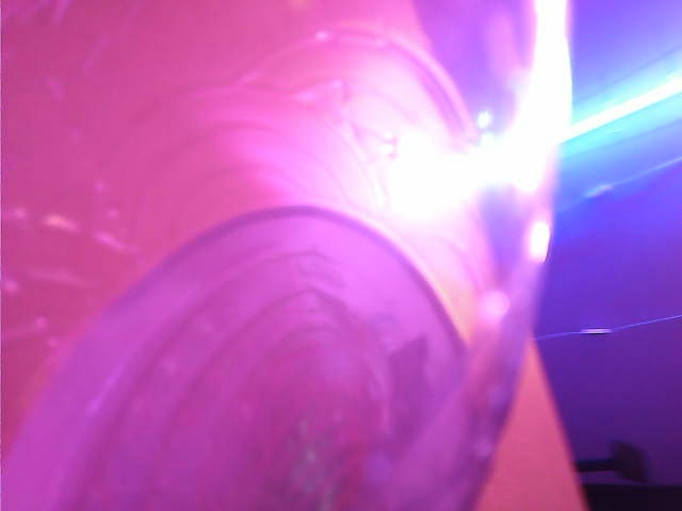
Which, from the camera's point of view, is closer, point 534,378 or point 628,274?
point 534,378

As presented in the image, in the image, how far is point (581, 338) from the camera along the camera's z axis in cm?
148.5

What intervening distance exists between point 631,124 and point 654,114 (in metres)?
0.059

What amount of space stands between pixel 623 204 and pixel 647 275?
0.689 ft

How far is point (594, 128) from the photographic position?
4.632 feet

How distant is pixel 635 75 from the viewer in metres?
1.321

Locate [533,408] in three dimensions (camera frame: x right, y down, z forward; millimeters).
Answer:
(165, 137, 432)

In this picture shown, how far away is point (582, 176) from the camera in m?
1.447

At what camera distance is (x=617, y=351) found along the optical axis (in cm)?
143.0

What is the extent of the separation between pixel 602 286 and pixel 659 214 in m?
0.252

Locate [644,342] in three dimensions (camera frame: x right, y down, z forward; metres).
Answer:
(0.850, 0.253, 1.394)

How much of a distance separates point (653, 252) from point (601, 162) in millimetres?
294

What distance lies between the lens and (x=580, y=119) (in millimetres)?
1418

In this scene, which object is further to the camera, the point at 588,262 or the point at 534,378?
the point at 588,262

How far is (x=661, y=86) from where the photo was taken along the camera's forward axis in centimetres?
129.9

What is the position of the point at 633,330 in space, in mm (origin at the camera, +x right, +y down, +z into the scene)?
(830, 222, 1412)

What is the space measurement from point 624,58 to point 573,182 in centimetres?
35.6

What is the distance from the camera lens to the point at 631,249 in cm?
139.7

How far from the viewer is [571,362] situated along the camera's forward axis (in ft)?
4.911

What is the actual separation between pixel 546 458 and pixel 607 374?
3.909 ft
